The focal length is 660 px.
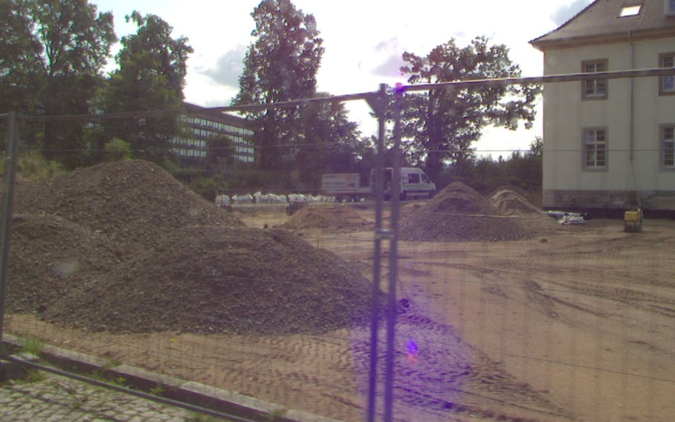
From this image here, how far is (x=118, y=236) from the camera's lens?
1183cm

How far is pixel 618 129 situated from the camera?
35408mm

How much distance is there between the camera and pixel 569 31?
37.5 metres

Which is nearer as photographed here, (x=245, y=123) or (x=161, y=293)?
(x=161, y=293)

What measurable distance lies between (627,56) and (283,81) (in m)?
43.4

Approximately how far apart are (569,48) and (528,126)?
33.4m

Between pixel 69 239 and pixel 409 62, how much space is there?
69599 millimetres

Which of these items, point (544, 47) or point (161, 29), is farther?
point (161, 29)

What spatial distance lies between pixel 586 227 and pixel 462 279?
18.6 meters

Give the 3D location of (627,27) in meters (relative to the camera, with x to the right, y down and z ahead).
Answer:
(16.14, -9.79, 34.91)

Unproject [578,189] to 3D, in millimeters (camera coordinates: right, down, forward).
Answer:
(13932, -1194, 36956)

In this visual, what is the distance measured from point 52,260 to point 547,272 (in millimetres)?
9796

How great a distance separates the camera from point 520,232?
23159 millimetres

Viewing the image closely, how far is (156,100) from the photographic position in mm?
77569

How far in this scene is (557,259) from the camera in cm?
1693

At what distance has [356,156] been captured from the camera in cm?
6580

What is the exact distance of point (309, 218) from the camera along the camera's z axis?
29.7m

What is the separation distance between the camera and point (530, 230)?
1070 inches

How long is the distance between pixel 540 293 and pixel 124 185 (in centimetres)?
802

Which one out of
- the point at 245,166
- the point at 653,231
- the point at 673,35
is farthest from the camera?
the point at 245,166

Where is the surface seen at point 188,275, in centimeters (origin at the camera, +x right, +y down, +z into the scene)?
(-200, 83, 926)

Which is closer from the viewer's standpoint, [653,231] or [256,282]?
[256,282]

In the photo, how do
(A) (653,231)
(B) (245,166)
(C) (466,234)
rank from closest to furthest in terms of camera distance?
(C) (466,234) → (A) (653,231) → (B) (245,166)
